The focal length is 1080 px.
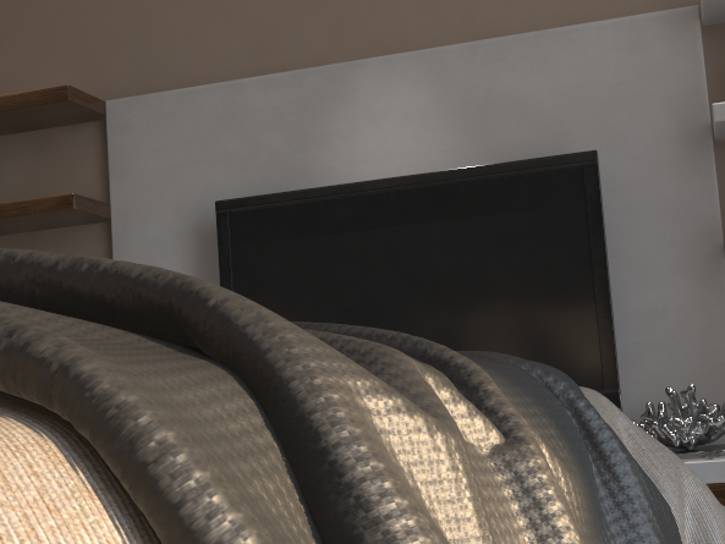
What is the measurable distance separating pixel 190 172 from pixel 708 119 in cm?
154

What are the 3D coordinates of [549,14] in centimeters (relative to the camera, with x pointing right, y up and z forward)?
(54, 74, 306)

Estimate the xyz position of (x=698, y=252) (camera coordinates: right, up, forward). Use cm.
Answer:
(90, 5, 281)

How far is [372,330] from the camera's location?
0.69 metres

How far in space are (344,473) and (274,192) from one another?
284 centimetres

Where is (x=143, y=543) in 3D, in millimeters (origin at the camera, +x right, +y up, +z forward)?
(-72, -90, 361)

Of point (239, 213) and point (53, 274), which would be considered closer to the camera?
point (53, 274)

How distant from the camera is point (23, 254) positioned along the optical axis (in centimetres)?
52

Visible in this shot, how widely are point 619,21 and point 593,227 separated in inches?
24.2

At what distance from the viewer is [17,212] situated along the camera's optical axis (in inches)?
129

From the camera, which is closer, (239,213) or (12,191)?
(239,213)

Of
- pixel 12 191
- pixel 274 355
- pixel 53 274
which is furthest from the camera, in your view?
pixel 12 191

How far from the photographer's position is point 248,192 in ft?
10.7

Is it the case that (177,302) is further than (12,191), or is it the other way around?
(12,191)

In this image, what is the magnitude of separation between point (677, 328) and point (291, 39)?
1.45 metres

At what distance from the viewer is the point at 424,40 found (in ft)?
10.4

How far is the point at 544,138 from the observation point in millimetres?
2981

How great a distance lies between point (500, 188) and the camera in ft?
9.39

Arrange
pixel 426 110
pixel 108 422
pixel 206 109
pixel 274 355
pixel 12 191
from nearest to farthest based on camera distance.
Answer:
pixel 108 422 → pixel 274 355 → pixel 426 110 → pixel 206 109 → pixel 12 191

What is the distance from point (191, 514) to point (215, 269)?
2943mm

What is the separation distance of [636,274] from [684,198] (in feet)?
0.79

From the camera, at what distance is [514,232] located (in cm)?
284

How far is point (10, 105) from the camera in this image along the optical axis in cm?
333
